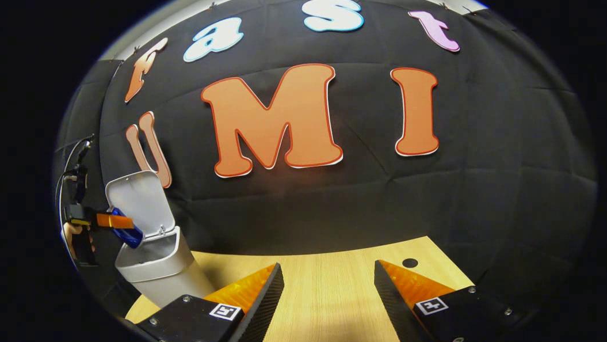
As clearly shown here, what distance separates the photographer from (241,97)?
0.476 metres

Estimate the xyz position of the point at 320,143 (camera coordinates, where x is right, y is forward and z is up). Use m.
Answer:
(0.047, 0.517, 0.087)

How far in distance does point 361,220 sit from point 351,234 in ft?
0.227

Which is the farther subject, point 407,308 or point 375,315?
point 375,315

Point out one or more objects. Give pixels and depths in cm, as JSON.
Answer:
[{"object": "table", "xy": [327, 294], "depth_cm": 44.4}]

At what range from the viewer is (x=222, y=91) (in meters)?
0.468

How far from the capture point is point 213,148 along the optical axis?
0.529 meters

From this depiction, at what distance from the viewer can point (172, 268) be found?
0.278m

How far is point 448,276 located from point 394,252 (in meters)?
0.246

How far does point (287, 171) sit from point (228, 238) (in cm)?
38.5

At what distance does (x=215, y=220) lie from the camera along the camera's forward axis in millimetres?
613

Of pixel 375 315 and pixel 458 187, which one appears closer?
pixel 375 315

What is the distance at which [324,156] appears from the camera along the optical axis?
1.733 ft

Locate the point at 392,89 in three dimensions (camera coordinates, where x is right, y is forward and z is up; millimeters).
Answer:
(254, 462, 280)

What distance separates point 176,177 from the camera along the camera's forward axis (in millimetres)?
567

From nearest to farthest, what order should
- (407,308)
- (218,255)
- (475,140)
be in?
1. (407,308)
2. (475,140)
3. (218,255)

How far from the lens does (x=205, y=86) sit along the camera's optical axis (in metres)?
0.463

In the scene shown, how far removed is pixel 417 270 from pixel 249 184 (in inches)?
25.12
